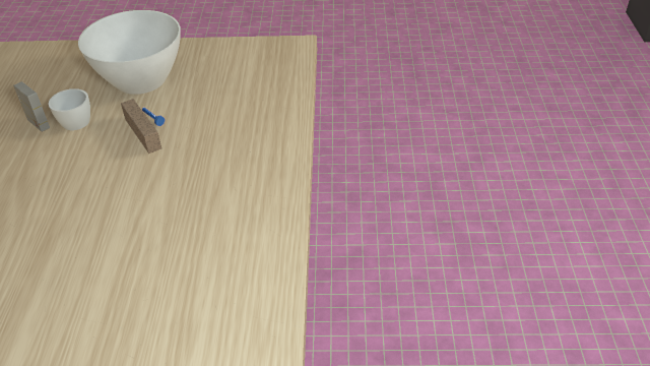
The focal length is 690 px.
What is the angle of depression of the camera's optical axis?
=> Around 43 deg
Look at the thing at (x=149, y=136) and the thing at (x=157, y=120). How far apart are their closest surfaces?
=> Around 0.3 in
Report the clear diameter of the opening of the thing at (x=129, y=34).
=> Around 5.5 in
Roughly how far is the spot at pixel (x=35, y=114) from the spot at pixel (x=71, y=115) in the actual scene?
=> Around 2.0 in
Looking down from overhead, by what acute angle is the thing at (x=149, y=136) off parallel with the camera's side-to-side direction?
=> Around 58 deg
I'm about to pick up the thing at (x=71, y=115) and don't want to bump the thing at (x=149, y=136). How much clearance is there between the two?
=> Around 1.7 in
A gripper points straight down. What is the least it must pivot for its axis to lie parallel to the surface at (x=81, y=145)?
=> Around 90 deg
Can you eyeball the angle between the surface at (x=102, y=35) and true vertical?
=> Around 18 deg
